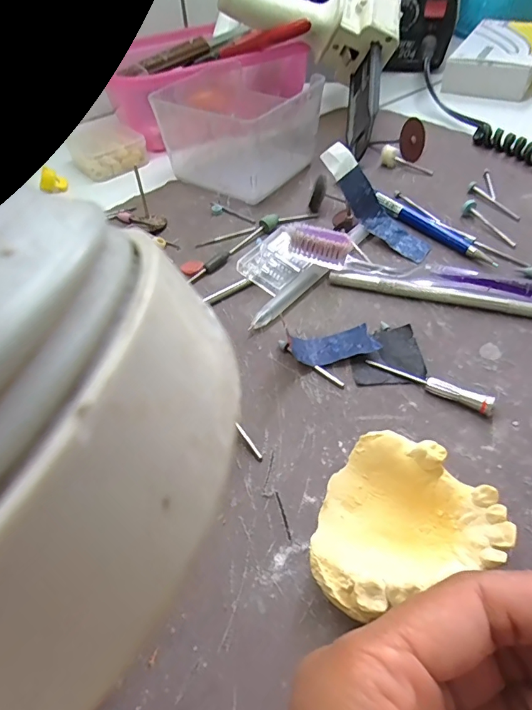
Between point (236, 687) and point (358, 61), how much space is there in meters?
0.440

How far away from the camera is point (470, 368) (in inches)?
8.79

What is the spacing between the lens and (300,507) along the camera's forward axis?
0.180m

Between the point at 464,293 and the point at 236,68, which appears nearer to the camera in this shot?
the point at 464,293

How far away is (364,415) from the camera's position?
0.208 metres

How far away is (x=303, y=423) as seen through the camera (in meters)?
0.207

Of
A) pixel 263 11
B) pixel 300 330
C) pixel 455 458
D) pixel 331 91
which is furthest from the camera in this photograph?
pixel 331 91

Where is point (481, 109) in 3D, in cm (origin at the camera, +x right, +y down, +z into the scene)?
(21.5, -24.5, 45.4)

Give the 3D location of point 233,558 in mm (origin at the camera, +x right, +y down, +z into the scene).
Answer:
(-12, 75, 168)

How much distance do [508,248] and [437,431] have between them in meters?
0.150

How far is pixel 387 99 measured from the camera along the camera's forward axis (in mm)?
491

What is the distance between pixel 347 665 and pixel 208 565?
0.243 feet

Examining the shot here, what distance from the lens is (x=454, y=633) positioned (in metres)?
0.107

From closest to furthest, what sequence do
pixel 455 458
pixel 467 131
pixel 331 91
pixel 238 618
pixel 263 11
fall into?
pixel 238 618, pixel 455 458, pixel 263 11, pixel 467 131, pixel 331 91

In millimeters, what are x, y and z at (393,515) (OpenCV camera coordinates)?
(48, 61, 172)

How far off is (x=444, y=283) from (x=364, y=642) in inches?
7.65

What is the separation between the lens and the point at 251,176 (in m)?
0.313

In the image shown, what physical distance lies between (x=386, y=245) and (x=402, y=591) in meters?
0.210

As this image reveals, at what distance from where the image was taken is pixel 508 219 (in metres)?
0.305

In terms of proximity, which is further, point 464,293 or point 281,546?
point 464,293

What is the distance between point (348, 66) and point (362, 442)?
13.99 inches

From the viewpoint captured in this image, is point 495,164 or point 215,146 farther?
point 495,164

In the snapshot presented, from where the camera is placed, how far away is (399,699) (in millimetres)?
98
